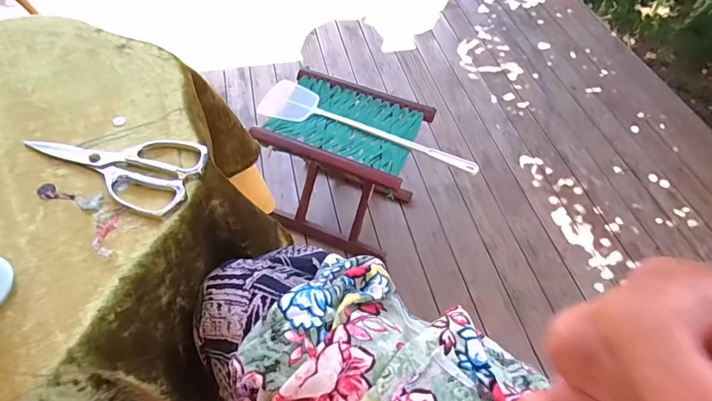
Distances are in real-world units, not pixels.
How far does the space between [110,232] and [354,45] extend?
48.99 inches

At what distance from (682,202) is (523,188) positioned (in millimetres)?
426

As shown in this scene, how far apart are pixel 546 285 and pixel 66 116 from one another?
95.2 centimetres

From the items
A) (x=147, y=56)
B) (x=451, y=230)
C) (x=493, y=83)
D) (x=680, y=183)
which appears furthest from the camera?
(x=493, y=83)

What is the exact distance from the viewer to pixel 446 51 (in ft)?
4.776

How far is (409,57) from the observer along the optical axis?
141.9 centimetres

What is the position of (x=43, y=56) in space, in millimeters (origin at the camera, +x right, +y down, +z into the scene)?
(-368, -170, 483)

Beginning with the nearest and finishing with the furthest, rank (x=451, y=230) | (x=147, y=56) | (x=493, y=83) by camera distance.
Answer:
(x=147, y=56)
(x=451, y=230)
(x=493, y=83)

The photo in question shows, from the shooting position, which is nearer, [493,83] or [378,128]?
[378,128]

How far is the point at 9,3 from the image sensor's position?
57.34 inches

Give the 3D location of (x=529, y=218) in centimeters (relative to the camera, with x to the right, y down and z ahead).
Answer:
(44.1, 4.5, 107.1)

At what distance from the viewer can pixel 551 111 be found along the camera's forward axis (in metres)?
1.298

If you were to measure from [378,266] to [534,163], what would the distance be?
934 millimetres

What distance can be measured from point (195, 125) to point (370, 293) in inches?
9.70

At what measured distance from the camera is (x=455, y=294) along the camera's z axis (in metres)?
0.943

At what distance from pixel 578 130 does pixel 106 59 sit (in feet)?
4.047

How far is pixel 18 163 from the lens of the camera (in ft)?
1.278

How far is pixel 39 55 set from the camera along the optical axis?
0.483 m

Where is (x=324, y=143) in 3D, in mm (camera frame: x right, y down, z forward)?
(-61, -110, 801)

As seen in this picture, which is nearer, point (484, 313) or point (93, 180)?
point (93, 180)

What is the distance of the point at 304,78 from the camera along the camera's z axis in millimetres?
901

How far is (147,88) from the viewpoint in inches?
17.95

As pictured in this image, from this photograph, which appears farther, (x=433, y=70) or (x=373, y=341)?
(x=433, y=70)
